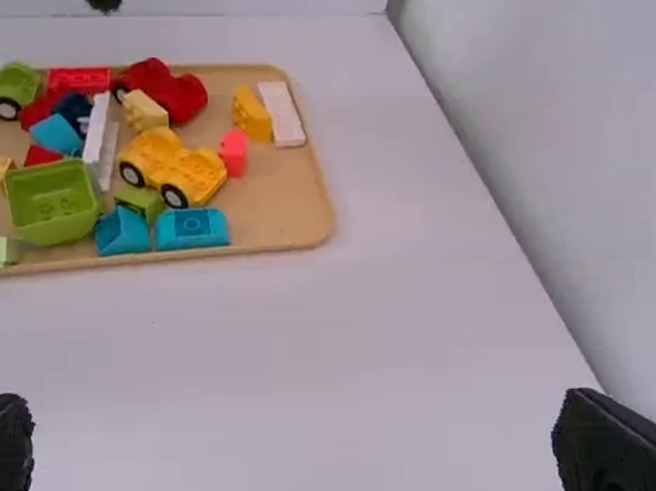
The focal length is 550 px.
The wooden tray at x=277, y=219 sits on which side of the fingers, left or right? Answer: left
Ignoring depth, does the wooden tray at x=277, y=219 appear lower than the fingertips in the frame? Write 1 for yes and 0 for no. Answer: 0
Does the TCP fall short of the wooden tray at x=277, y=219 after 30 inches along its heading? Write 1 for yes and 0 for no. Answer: 0
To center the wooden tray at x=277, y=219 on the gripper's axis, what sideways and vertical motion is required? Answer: left 0.7 inches; down 5.9 inches
